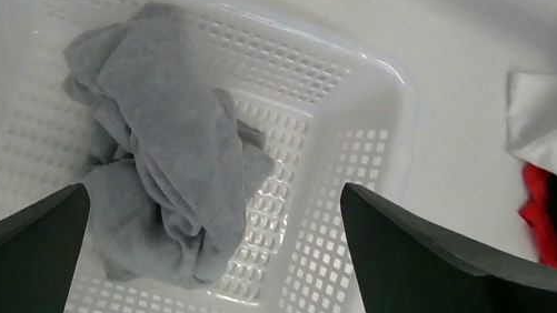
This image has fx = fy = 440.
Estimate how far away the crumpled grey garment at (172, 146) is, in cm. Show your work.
Real size ~ 21.7 cm
Opposite edges: (149, 3), (195, 287)
Apparent size = sqrt((195 - 149)**2 + (287 - 3)**2) = 288 px
Depth = focal length * real size / apparent size = 440 * 21.7 / 288 = 33.2 cm
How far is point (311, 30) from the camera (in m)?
0.311
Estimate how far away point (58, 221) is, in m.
0.123
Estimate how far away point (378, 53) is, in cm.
31.7
